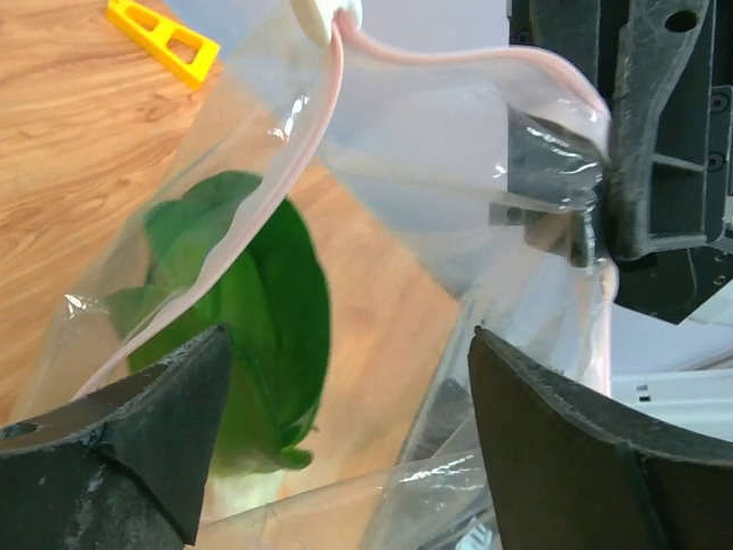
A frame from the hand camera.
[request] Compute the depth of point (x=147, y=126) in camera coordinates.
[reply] 50.8 centimetres
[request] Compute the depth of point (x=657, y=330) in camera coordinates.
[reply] 66.6 centimetres
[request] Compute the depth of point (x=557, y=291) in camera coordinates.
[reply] 11.7 centimetres
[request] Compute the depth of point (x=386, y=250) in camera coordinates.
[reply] 65.8 centimetres
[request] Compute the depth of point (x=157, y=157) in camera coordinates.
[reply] 49.4 centimetres
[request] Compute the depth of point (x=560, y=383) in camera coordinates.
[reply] 10.1 centimetres
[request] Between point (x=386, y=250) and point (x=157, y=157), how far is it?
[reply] 30.1 centimetres
